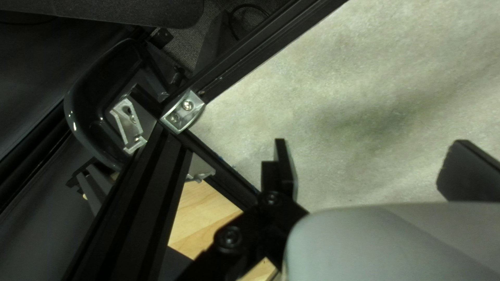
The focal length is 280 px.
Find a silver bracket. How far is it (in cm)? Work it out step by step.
Position in the image: (183, 111)
Opposite edges: (167, 125), (198, 96)
Size in pixels = sqrt((198 - 167)^2 + (125 - 96)^2) = 42 px
Physical size ≈ 3.4 cm
Depth = focal length * physical size / size in pixels = 280 * 3.4 / 42 = 22.7 cm
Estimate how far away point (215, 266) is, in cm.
8.9
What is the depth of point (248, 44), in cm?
20.2
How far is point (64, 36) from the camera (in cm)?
72.1
